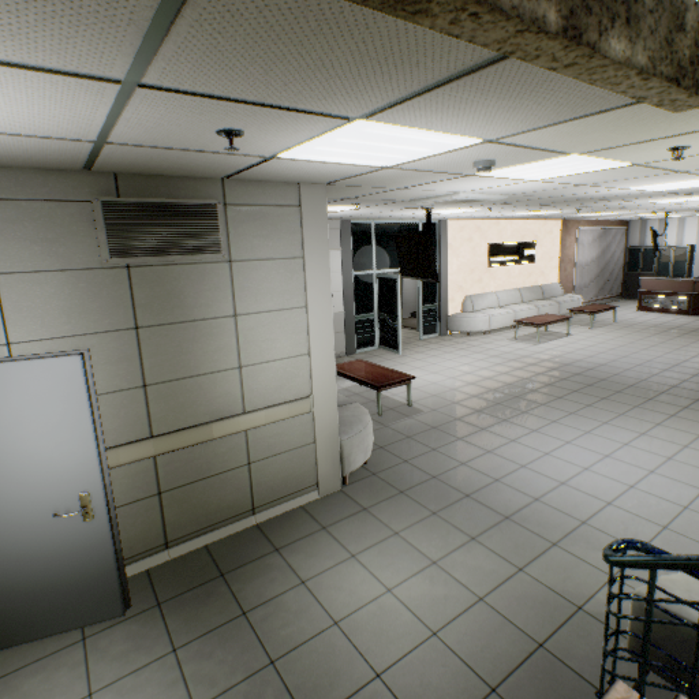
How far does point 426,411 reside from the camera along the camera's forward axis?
7.12 metres

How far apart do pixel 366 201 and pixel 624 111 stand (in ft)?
13.8

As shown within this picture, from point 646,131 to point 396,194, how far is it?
3.11 m

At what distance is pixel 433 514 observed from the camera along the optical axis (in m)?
4.46

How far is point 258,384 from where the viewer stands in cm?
425

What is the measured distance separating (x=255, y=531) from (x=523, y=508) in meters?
2.69

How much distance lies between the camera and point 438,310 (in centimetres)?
1257

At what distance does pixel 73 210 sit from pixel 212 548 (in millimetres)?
3087

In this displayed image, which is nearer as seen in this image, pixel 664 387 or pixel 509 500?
pixel 509 500

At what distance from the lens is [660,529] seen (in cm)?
406

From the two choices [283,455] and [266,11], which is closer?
[266,11]

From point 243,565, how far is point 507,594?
2190mm

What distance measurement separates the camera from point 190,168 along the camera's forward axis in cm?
319

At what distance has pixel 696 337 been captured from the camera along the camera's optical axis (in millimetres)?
11121

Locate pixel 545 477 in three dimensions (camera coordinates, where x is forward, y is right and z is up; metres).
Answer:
(5.02, 2.26, -1.46)

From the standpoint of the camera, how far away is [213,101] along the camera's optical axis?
5.81 feet

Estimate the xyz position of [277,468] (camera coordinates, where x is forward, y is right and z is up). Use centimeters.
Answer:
(453, -72, -121)

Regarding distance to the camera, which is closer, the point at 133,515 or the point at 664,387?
the point at 133,515

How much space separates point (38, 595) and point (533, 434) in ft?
18.4

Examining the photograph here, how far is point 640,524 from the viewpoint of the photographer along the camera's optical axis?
4.13 metres

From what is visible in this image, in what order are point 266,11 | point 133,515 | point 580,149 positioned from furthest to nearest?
point 133,515
point 580,149
point 266,11

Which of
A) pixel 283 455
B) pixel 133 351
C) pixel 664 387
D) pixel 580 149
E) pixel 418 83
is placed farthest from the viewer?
pixel 664 387

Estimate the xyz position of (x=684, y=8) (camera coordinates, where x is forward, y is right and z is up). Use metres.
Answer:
(1.45, 1.17, 1.19)
